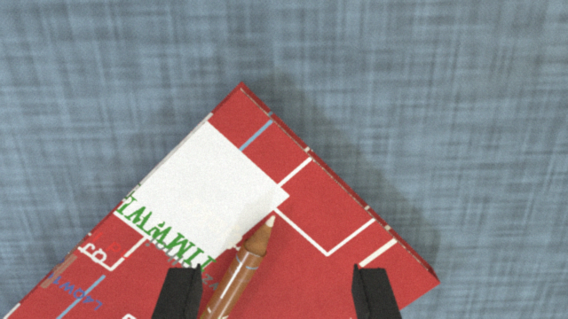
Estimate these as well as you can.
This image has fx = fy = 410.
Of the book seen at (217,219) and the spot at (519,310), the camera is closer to the book seen at (217,219).
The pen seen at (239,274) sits 17.2 cm from the camera.
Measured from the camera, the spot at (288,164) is 16.3 cm away.
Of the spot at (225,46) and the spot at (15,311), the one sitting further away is the spot at (15,311).
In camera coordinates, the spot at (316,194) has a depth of 16.9 cm.
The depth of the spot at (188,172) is 16.3 cm.
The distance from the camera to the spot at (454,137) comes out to 17.2 cm.
